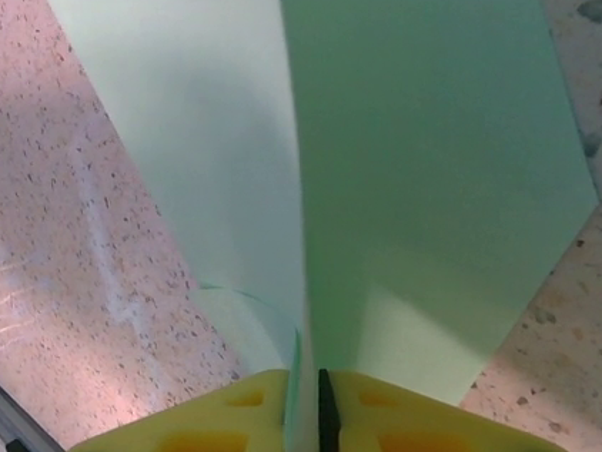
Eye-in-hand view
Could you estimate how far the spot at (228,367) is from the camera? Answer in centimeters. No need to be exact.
Approx. 18 cm.
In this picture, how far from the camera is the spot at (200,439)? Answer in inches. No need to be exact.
Approx. 3 in.
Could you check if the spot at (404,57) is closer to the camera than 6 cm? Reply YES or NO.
NO.
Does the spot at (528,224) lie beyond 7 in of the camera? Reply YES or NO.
NO.
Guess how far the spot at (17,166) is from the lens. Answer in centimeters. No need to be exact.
Approx. 26 cm.
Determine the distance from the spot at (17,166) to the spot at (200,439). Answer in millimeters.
Approx. 225 mm.
